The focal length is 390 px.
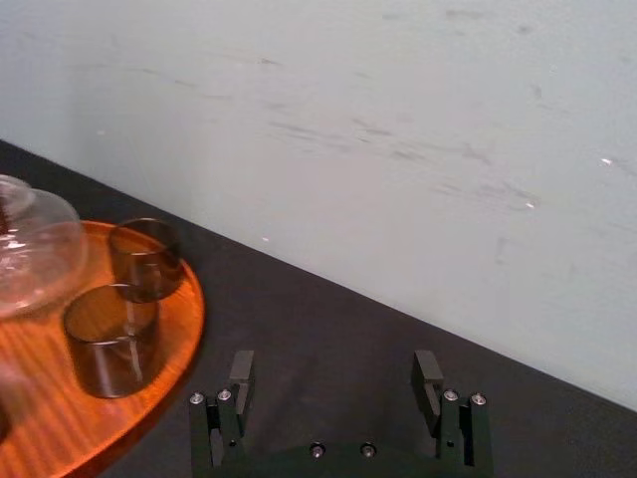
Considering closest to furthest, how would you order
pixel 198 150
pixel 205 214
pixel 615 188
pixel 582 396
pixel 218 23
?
pixel 615 188
pixel 582 396
pixel 218 23
pixel 198 150
pixel 205 214

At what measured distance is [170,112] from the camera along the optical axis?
1.598 ft

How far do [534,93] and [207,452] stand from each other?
33.4 cm

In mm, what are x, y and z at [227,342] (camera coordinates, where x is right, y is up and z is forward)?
(-86, -89, 361)

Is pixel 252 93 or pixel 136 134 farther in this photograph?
pixel 136 134

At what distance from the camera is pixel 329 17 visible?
0.356m

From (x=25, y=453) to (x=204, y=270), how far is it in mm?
232

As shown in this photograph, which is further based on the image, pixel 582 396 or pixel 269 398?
pixel 582 396

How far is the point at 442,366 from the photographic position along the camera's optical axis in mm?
373

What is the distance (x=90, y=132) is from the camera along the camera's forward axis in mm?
574

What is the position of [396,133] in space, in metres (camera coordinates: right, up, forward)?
(0.072, 0.106, 0.372)

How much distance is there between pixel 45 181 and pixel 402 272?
0.533m

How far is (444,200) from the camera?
0.378 m

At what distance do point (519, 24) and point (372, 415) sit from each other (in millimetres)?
326

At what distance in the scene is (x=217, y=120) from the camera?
460mm

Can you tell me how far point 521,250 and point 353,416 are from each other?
0.214m

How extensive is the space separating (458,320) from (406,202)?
141 mm

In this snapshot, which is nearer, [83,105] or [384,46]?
[384,46]

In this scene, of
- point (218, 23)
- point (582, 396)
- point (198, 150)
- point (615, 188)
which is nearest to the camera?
point (615, 188)

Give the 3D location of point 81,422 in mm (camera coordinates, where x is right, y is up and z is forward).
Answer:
(-168, -125, 272)

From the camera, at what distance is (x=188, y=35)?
16.99 inches

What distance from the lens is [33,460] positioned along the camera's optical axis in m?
0.247

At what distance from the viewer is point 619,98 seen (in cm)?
28.7
